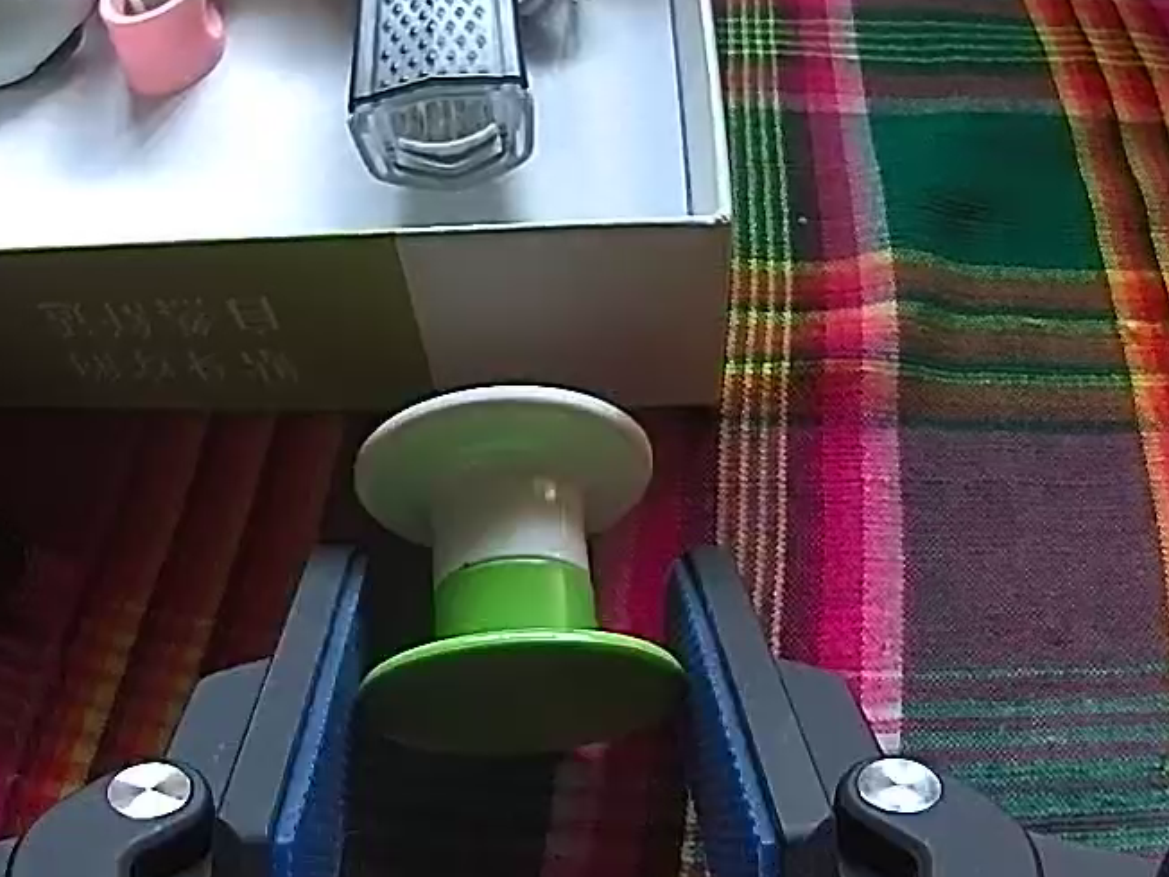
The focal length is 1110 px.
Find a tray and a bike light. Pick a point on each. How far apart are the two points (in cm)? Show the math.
Tray: at (88, 336), depth ≈ 14.0 cm
Bike light: at (441, 40), depth ≈ 16.6 cm
Gap across the image ≈ 6.4 cm
Depth gap = 16.6 - 14.0 = 2.6 cm
Total distance = √(gap across the image² + depth gap²) = √(6.4² + 2.6²) = 6.9 cm
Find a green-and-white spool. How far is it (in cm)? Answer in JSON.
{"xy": [510, 553], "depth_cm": 11.1}
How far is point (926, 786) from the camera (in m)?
0.078
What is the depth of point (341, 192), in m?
0.181
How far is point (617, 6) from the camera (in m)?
0.204
